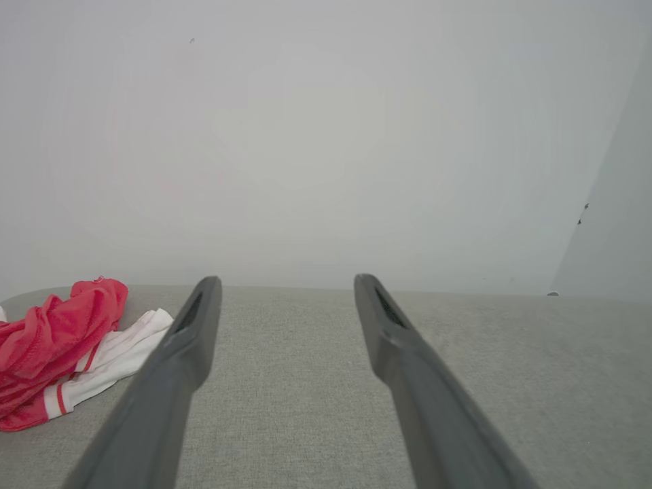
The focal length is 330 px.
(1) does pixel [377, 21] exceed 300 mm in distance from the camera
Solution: yep
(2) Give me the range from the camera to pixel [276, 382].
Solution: approximately 302 mm
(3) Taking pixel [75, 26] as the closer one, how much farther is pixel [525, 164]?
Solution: approximately 261 mm
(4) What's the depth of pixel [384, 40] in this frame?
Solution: approximately 525 mm
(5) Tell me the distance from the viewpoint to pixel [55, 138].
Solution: approximately 458 mm
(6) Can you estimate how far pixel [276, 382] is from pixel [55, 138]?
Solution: approximately 496 mm
